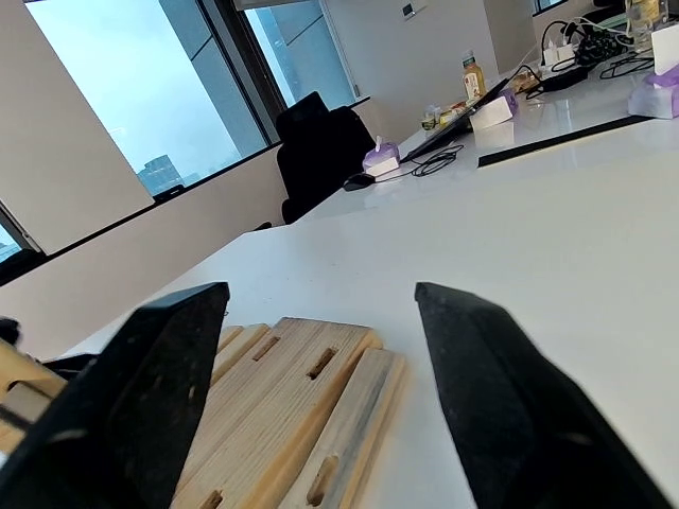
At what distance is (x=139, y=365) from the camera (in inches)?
2.41

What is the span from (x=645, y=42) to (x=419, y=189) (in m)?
0.78

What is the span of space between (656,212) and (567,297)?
0.447ft

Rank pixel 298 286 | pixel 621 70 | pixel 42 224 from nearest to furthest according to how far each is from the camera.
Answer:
pixel 298 286
pixel 621 70
pixel 42 224

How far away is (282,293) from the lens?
0.50 meters

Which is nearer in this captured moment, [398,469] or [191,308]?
[191,308]

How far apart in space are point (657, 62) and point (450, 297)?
2.095ft

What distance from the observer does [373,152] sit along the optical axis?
92.9cm

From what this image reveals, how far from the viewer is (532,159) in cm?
53.0

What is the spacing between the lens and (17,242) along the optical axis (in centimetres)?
113.7

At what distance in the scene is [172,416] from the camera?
71 millimetres

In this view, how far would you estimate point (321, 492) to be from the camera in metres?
0.18

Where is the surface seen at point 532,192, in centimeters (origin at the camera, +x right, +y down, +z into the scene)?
(26.7, -10.6, 42.6)

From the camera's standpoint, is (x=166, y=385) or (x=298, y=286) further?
(x=298, y=286)

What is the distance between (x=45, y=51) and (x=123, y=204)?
580 mm

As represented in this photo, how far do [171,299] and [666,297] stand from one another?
0.29 m

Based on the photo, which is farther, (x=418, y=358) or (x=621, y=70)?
(x=621, y=70)

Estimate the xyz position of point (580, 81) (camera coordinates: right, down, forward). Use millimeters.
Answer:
(676, -515, 862)

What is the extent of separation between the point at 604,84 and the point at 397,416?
0.94m

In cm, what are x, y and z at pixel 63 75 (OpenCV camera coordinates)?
(-97.2, -71.9, 115.8)

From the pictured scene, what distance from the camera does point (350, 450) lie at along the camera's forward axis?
0.648ft

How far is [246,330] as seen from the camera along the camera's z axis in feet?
1.33

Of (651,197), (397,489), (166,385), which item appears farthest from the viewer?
(651,197)
